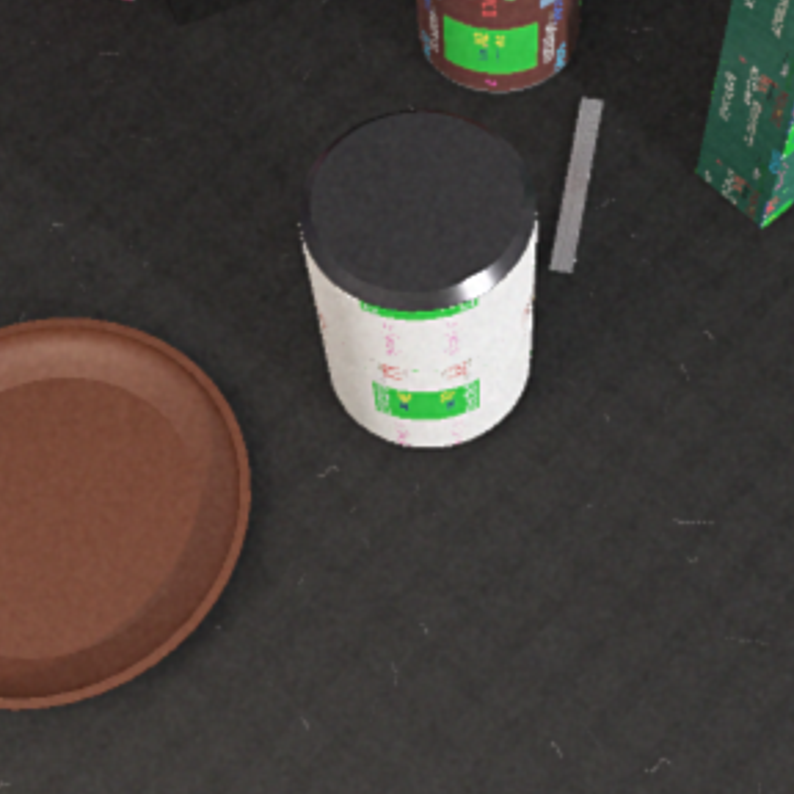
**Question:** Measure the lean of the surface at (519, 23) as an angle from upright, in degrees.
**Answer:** 0 deg

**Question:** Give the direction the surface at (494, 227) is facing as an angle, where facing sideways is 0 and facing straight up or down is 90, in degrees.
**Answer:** 90 deg

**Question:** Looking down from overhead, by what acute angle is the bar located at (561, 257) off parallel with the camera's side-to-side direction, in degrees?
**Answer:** 78 deg

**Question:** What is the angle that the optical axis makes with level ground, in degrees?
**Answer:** 64 deg

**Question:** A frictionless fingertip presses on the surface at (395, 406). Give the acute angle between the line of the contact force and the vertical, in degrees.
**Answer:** 90 deg

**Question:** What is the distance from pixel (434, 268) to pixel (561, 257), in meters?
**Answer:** 0.133 metres

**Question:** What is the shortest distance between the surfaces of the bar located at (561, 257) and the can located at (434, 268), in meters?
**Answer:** 0.022 metres

